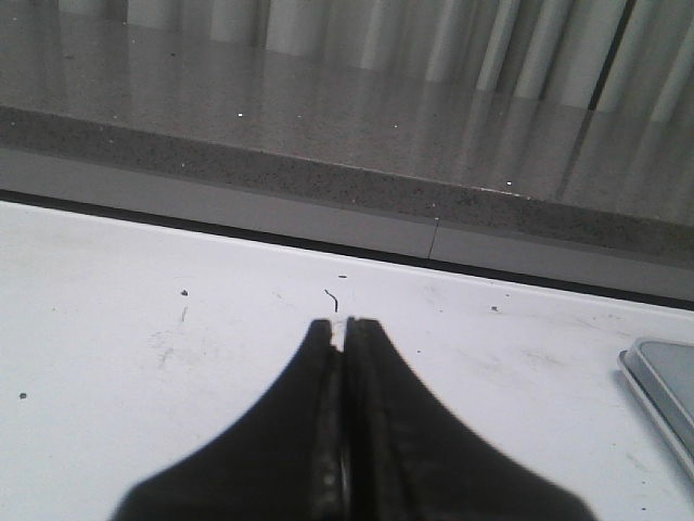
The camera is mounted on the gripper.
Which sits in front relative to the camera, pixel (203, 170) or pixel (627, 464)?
pixel (627, 464)

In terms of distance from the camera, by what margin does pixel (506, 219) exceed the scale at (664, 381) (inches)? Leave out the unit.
5.9

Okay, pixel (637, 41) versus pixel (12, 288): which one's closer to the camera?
pixel (12, 288)

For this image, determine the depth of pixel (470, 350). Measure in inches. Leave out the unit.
17.3

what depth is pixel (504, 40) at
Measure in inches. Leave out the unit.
42.0

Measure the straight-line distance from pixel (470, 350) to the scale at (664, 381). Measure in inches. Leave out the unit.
5.4

